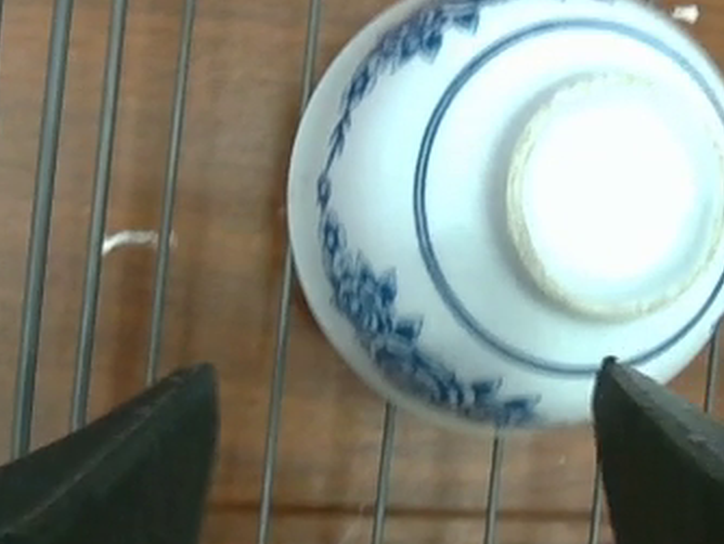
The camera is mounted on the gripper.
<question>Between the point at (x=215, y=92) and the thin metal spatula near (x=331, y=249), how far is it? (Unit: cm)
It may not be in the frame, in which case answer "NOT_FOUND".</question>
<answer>NOT_FOUND</answer>
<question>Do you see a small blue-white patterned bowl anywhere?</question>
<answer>Yes.</answer>
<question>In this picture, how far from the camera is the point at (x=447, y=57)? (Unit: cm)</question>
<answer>Roughly 17.3cm.</answer>
